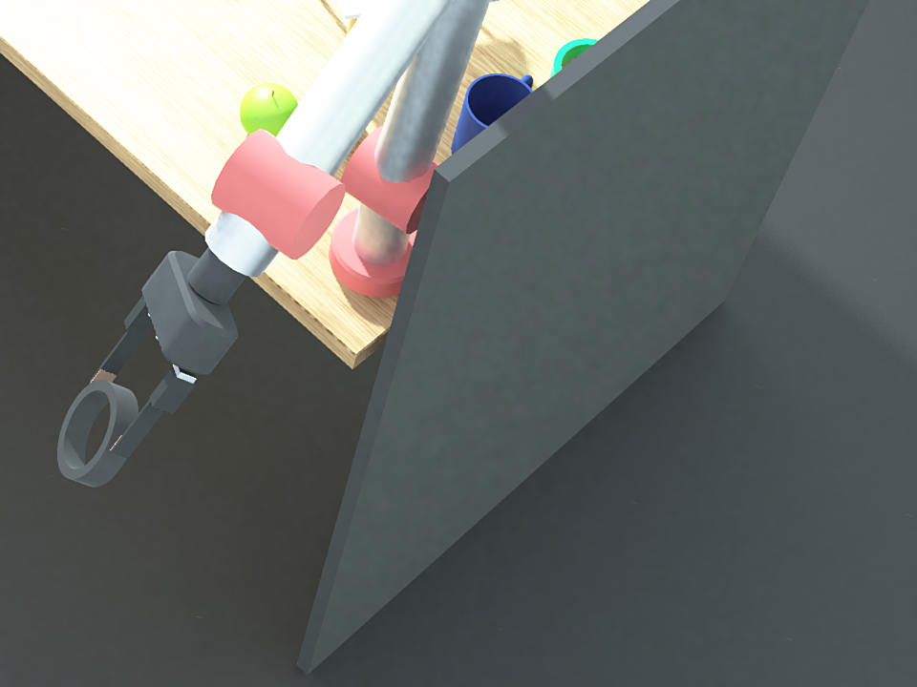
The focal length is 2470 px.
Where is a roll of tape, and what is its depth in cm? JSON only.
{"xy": [82, 426], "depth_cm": 230.3}
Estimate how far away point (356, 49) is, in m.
2.188
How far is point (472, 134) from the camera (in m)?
2.777
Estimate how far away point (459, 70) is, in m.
2.462
